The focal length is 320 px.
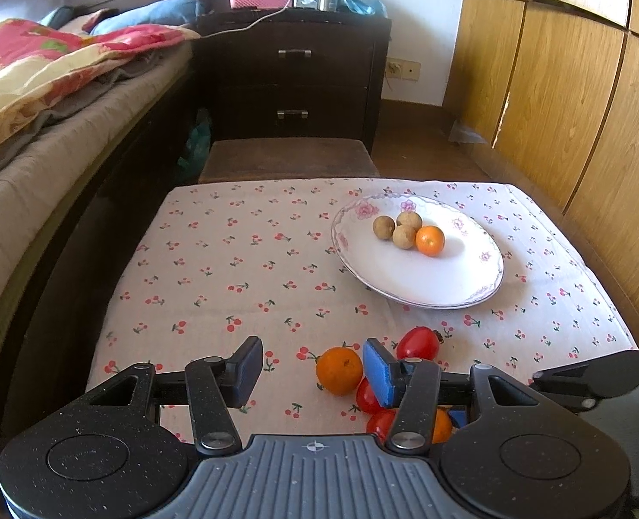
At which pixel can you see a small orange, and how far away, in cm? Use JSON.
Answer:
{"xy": [430, 240], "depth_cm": 32.5}

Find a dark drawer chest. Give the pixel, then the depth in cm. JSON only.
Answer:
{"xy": [294, 74], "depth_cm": 83.4}

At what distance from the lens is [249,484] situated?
0.150 feet

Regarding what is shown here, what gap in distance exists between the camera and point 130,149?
380 mm

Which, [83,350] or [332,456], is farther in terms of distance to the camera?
[83,350]

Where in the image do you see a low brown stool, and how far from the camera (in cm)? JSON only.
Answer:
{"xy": [286, 160], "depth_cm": 50.1}

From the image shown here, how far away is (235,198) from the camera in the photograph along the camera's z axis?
0.41 metres

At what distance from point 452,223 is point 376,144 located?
898mm

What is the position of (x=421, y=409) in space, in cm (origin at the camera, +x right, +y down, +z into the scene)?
(2.5, 3.7, 7.1)

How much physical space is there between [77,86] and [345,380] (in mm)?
432

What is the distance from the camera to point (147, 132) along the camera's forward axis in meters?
0.44

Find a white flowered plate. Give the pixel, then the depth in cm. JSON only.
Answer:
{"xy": [428, 281], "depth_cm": 31.4}

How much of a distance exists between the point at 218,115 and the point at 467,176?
88.4cm

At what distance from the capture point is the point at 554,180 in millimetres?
760

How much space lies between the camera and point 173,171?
61.0 cm

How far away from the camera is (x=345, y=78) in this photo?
864 mm

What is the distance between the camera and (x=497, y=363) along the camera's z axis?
0.25m

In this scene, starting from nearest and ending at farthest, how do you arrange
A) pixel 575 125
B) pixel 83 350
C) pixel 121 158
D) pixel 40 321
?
pixel 40 321, pixel 83 350, pixel 121 158, pixel 575 125

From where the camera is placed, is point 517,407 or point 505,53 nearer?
point 517,407

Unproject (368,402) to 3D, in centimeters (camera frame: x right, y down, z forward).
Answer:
(3.3, 9.7, 20.3)

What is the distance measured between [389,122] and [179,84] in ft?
3.21

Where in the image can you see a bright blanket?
(36,78)
